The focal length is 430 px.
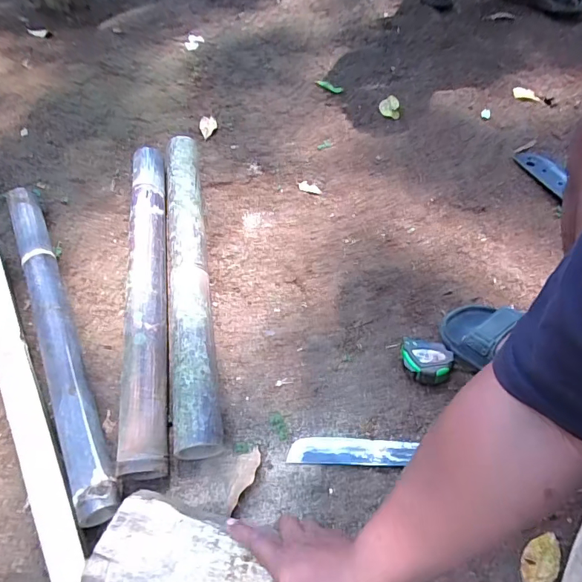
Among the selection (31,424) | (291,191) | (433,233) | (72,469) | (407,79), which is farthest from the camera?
(407,79)

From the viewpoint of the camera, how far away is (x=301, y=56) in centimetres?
126.5

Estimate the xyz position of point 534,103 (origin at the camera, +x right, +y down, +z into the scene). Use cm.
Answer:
(63.4, -48.8, 111.4)

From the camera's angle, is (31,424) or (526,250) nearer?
(31,424)

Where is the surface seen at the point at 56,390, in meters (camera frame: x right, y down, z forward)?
(-0.361, 0.152, 0.658)

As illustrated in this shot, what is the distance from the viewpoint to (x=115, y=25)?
1.47m

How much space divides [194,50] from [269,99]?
14.84 inches

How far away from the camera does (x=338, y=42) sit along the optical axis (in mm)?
1329

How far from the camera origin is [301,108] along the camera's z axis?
45.39 inches

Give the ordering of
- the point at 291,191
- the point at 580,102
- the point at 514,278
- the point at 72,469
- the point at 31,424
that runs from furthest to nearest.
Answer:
the point at 580,102
the point at 291,191
the point at 514,278
the point at 31,424
the point at 72,469

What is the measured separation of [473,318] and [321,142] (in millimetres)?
592

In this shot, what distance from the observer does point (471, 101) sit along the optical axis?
1.14m

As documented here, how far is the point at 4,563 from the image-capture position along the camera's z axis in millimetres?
584

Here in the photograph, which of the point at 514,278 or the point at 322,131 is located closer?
the point at 514,278

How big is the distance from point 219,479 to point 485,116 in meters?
1.06

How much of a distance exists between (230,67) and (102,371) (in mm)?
956

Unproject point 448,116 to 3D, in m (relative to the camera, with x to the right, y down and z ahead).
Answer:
(0.408, -0.450, 1.107)

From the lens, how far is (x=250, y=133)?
1094 mm

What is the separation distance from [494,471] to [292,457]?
376 millimetres

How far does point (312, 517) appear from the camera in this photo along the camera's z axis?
588 millimetres

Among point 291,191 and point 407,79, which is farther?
point 407,79

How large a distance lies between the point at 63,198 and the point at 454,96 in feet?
3.40

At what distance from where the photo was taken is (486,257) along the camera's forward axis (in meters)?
0.83
